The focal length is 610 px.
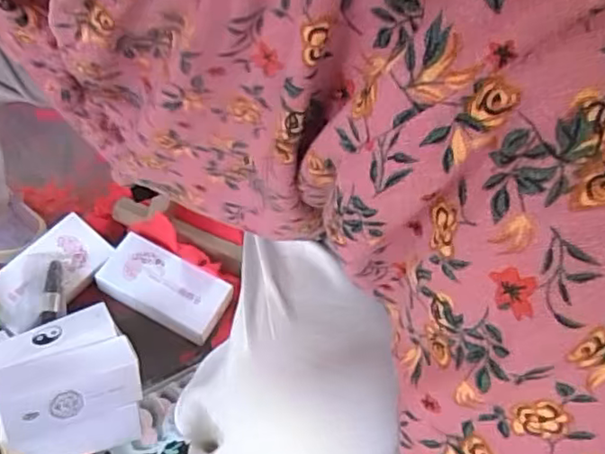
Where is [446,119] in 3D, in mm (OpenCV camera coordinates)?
(31, -23, 133)

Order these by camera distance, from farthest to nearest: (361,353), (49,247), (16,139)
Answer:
1. (16,139)
2. (49,247)
3. (361,353)

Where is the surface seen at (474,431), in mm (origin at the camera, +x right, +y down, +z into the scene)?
(49, 59, 174)

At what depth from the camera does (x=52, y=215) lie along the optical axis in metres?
0.79

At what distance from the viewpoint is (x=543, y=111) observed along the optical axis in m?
0.12

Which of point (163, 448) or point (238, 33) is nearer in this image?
point (238, 33)

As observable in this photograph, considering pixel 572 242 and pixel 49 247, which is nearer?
pixel 572 242

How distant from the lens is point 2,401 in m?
0.55

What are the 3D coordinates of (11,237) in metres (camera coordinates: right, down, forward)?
(-0.351, 0.012, 0.718)

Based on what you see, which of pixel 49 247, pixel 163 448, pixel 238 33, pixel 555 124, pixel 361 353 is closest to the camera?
pixel 555 124

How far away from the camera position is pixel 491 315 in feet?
0.50

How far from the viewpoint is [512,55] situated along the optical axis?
0.12 m

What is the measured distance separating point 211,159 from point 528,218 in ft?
0.51

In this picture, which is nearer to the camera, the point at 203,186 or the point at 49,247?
the point at 203,186

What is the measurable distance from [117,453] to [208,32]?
0.56 m

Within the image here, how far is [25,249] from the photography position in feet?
2.34

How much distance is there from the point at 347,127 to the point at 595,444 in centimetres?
10.6

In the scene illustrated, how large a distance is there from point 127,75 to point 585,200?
181 millimetres

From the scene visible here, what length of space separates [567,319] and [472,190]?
3.6 cm

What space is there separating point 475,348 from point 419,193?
0.05 metres

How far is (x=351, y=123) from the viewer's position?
0.15 m

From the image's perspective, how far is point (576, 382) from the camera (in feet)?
0.49

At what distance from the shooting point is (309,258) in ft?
0.95
